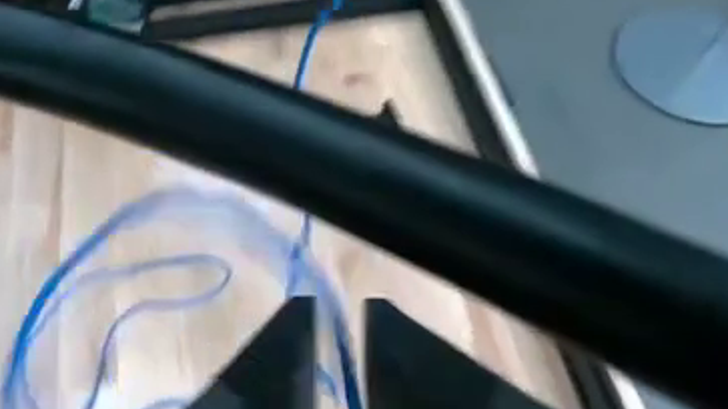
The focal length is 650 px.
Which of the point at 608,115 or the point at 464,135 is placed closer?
the point at 464,135

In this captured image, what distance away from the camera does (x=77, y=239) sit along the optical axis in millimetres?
503

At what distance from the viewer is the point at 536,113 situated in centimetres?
167.7

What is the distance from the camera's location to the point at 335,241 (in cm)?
52.3

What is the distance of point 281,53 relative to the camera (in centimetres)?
63.3

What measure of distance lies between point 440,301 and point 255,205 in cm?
16.8

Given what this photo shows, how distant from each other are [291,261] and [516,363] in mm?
182

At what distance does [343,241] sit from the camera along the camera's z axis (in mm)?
523

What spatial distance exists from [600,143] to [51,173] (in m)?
1.386

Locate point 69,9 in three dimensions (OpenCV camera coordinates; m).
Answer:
(-0.278, -0.185, 0.582)

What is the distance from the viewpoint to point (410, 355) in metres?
0.083

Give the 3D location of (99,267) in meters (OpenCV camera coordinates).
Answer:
(-0.210, 0.050, 0.491)

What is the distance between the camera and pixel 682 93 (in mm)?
1712

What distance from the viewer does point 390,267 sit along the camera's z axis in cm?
51.5

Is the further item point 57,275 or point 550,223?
point 57,275

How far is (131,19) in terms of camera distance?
616mm

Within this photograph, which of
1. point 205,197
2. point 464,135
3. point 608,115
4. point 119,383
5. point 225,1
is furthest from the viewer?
point 608,115

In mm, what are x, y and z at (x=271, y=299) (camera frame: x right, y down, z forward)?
(-71, 73, 490)

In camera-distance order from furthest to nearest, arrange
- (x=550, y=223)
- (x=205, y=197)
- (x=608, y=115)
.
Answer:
(x=608, y=115) → (x=205, y=197) → (x=550, y=223)

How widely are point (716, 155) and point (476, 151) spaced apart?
1.285 m

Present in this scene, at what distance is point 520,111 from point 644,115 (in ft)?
0.991

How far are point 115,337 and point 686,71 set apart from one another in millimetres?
1686

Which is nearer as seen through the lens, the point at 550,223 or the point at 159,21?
the point at 550,223
